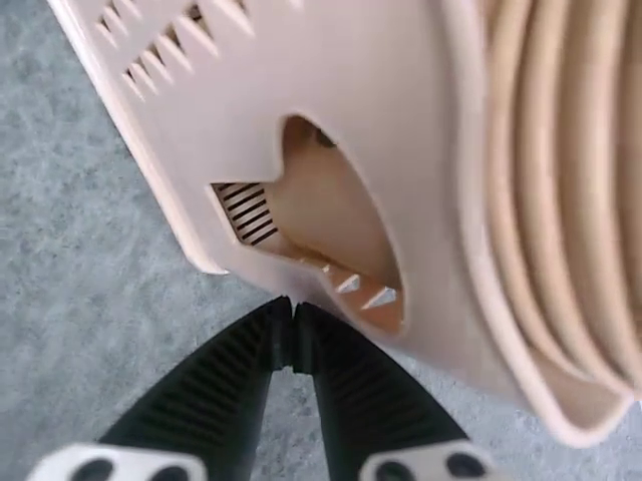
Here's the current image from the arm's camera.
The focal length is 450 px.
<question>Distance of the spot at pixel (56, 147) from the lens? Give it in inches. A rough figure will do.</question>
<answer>6 in</answer>
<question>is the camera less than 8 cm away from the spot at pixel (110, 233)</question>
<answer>Nope</answer>
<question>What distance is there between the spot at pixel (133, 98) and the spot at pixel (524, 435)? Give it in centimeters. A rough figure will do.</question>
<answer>36 cm</answer>
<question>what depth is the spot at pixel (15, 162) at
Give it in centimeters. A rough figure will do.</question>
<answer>16 cm</answer>
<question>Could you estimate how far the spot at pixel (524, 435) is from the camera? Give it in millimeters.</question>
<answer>362 mm</answer>
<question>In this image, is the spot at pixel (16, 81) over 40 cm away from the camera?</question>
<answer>Nope</answer>
